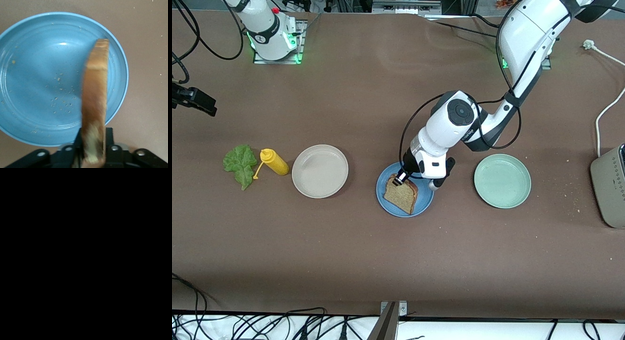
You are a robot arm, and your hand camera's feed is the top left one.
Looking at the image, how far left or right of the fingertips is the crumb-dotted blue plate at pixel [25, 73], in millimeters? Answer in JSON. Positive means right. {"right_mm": -98}
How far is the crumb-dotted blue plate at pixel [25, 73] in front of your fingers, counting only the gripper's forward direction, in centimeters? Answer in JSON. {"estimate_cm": 4.7}
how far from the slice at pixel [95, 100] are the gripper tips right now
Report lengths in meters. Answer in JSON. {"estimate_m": 0.067}
